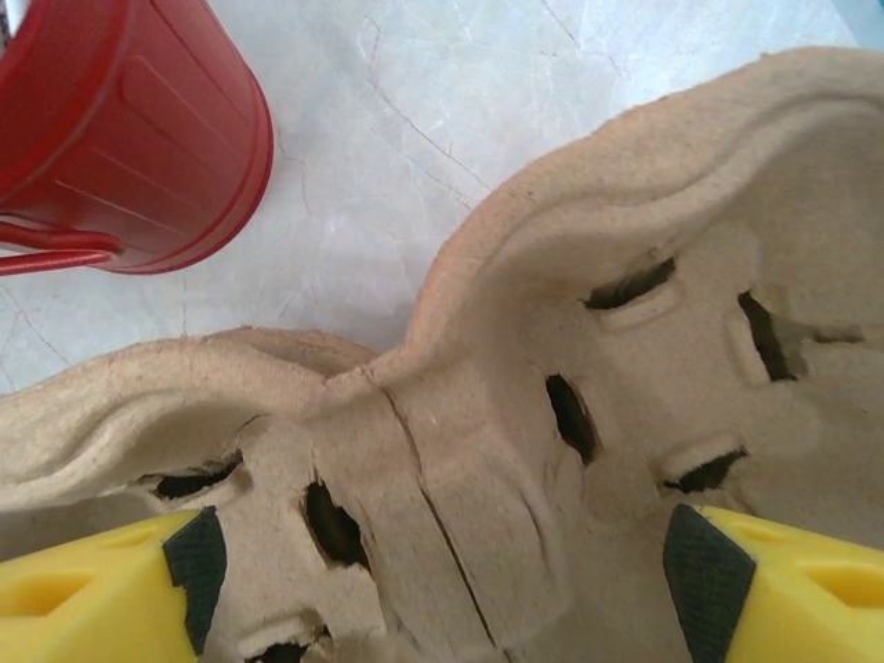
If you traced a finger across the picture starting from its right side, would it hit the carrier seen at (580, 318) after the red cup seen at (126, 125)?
no
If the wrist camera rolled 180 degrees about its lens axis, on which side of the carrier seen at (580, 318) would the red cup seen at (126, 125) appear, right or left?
right
